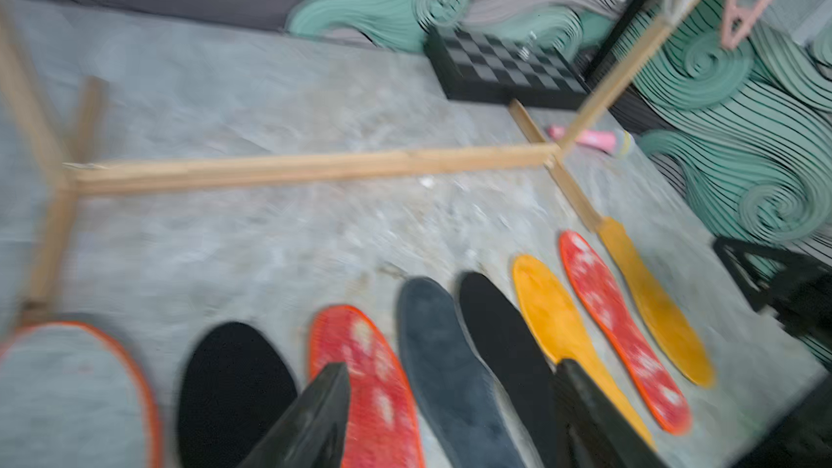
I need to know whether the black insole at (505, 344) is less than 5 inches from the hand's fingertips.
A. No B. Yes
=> A
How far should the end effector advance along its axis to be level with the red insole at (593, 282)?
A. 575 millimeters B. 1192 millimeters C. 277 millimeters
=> C
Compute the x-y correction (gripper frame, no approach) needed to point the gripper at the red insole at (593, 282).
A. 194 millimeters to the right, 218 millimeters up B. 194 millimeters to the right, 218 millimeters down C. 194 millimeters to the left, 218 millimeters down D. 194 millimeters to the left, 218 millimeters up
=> B
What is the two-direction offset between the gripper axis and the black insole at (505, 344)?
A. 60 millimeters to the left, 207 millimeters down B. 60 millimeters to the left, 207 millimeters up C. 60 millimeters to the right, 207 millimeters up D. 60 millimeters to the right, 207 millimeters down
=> D
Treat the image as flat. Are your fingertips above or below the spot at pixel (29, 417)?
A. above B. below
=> A
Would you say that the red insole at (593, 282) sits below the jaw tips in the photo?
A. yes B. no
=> B
